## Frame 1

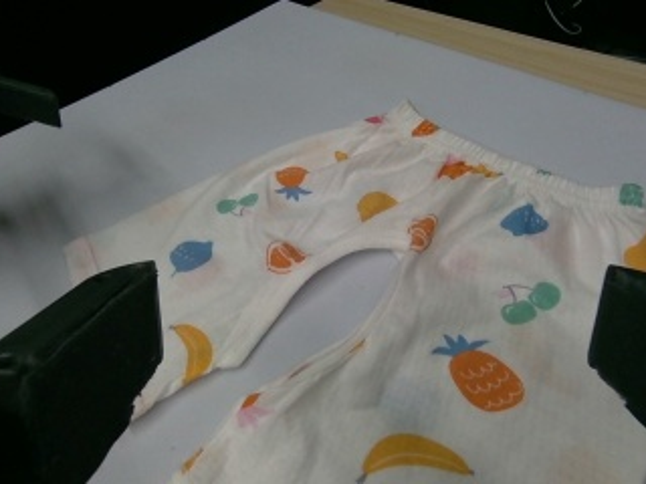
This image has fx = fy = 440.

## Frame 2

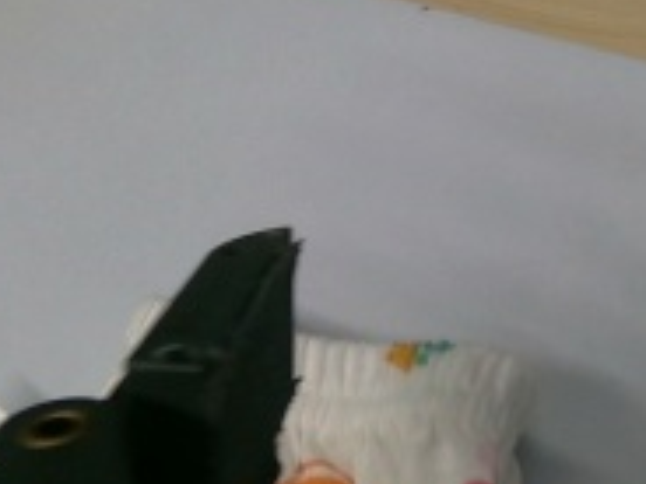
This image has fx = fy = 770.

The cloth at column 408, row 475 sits 0.136 m from the camera.
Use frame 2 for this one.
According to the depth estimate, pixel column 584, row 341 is 0.161 m from the camera.
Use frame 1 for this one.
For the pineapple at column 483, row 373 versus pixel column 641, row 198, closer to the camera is the pineapple at column 483, row 373.
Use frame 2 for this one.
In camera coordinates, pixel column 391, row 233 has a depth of 0.195 m.
